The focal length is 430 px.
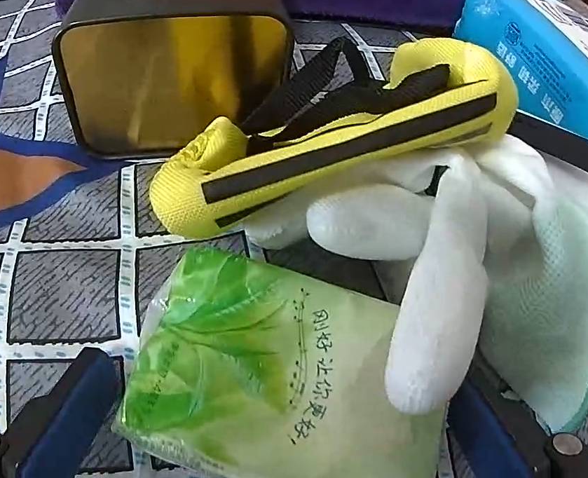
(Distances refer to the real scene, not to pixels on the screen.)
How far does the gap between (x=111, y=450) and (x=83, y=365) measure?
0.090 feet

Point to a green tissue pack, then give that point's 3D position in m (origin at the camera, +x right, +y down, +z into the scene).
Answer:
(277,380), at (-0.004, 0.032, 0.094)

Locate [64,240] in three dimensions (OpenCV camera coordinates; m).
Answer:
(-0.079, 0.001, 0.133)

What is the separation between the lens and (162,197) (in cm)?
9.7

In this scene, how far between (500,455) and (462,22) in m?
0.259

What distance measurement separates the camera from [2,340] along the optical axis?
0.352 feet

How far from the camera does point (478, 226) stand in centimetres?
10.3

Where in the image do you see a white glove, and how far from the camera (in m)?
[431, 254], 0.095 m

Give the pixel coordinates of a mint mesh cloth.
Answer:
(564, 303)

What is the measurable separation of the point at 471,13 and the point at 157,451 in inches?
10.94

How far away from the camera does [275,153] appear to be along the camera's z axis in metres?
0.095

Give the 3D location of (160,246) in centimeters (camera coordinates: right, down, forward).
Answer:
(-4.4, 0.2, 13.8)

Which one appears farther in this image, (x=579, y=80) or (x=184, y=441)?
(x=579, y=80)

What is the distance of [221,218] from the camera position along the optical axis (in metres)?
0.097

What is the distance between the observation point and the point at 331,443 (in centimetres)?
8.7

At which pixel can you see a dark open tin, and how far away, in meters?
(172, 44), 0.124 meters

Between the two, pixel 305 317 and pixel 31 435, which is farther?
pixel 305 317

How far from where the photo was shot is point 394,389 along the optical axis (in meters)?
0.081

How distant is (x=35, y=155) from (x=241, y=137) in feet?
0.313

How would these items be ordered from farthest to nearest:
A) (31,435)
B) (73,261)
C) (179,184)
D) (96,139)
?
(96,139), (73,261), (179,184), (31,435)

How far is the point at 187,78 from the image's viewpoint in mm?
136
